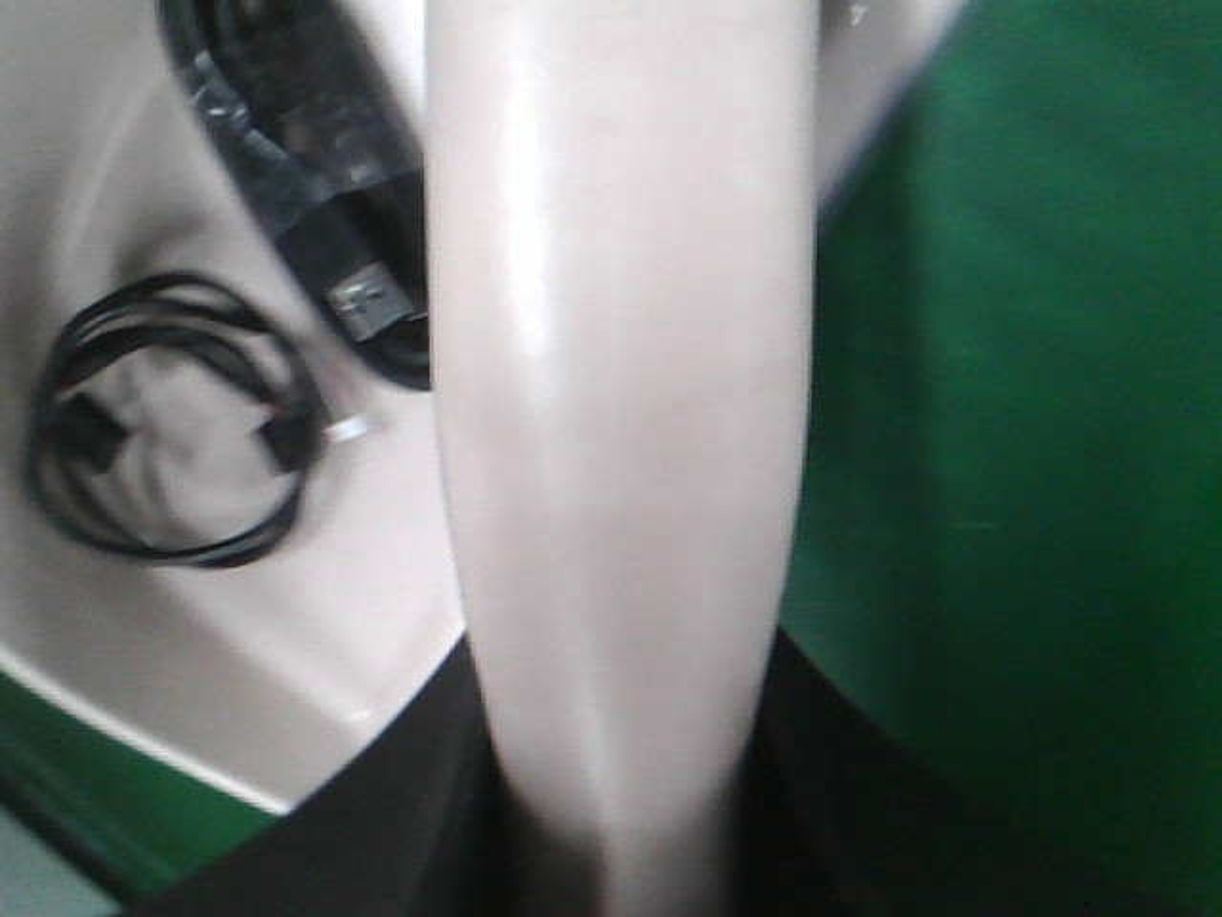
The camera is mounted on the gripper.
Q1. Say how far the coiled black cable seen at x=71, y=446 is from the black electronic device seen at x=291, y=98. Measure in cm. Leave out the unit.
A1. 9.4

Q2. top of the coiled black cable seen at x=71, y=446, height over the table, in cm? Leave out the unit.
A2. 3.2

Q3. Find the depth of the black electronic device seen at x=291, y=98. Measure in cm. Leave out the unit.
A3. 20.7

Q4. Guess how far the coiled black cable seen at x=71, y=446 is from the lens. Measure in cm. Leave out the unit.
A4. 21.8

